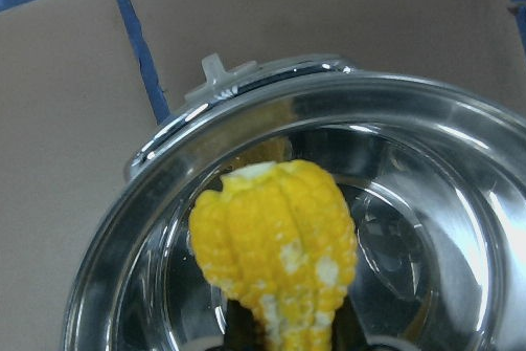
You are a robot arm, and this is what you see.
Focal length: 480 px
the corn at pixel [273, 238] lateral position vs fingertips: Left 6 mm.
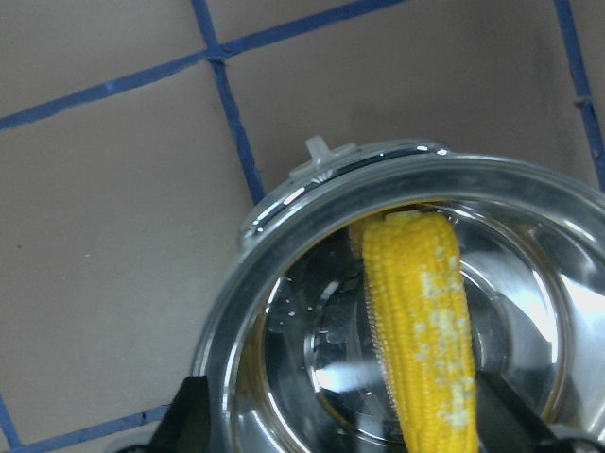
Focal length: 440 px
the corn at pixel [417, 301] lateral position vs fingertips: Right 46 mm.
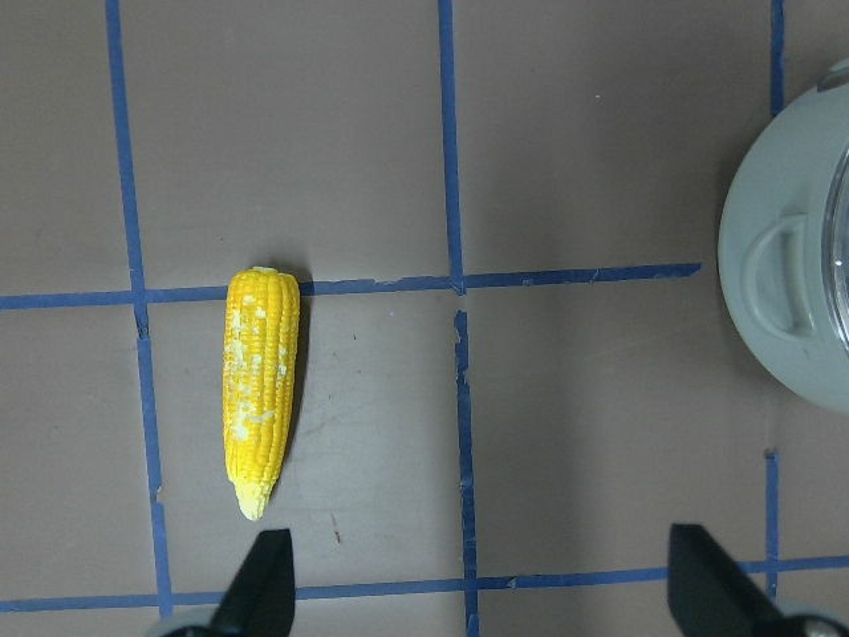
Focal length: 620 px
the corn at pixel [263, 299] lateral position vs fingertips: Left 125 mm.
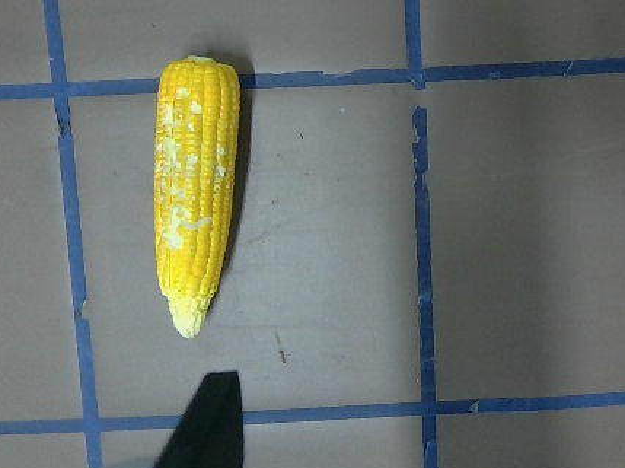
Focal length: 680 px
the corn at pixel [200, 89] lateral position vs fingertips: Left 129 mm.
